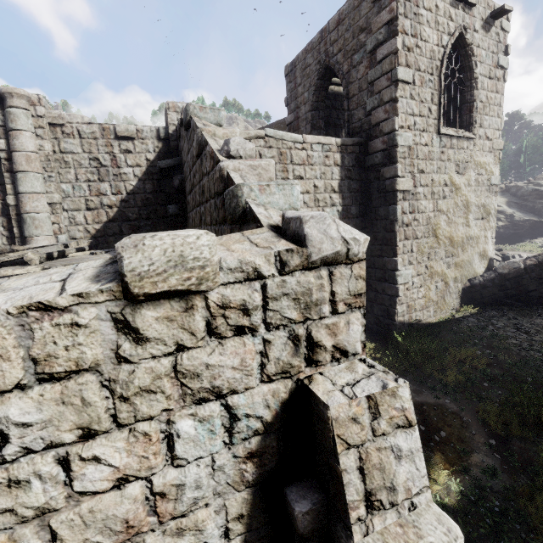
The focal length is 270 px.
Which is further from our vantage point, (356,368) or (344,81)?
(344,81)

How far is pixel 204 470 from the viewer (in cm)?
228

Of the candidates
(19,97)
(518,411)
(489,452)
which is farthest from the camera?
(19,97)

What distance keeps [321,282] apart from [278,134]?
6.47 m

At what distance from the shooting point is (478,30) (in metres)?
9.16

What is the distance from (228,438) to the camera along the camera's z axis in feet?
7.61

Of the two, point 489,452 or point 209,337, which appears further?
point 489,452

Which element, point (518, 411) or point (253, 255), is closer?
point (253, 255)

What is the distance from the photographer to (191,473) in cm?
224

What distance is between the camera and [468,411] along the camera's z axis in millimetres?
6348

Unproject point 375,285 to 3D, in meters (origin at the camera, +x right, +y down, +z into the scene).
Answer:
(3.63, 0.49, 9.48)

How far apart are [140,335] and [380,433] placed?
6.63 feet

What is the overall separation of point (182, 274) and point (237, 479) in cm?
192

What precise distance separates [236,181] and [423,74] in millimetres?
8280

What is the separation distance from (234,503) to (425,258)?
29.9 feet

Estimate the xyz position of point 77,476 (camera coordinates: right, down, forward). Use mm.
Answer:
(-1371, 1449, 1920)

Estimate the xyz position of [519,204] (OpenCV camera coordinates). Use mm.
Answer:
(20552, -5516, 22484)

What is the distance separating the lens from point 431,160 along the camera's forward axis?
8797mm

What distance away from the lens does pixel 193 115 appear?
6211 mm

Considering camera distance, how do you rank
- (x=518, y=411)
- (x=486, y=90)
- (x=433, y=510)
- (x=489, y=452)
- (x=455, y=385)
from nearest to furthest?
(x=433, y=510)
(x=489, y=452)
(x=518, y=411)
(x=455, y=385)
(x=486, y=90)

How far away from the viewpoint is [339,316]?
8.51ft

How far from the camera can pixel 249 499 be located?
2.48m

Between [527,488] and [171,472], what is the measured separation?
6316mm
